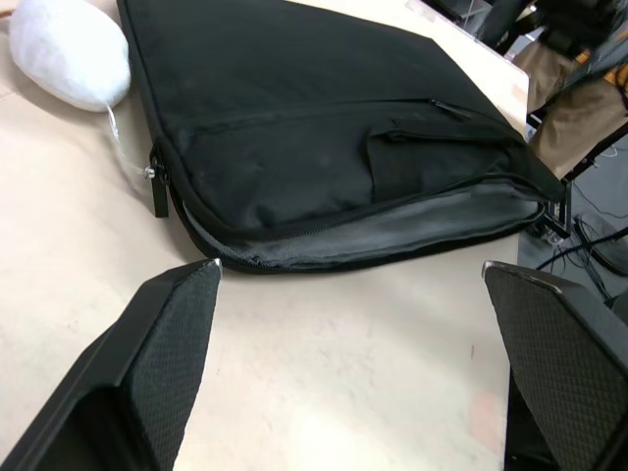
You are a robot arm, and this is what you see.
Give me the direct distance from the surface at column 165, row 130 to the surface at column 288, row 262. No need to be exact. around 0.11 meters
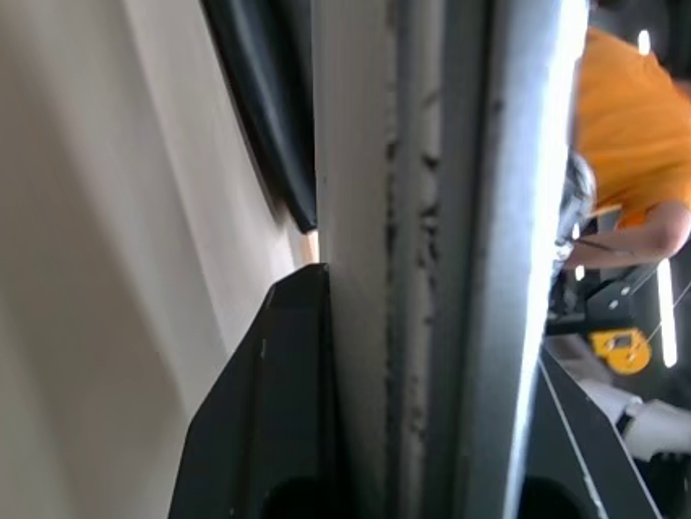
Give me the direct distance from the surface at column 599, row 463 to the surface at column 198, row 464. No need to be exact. around 0.04 meters
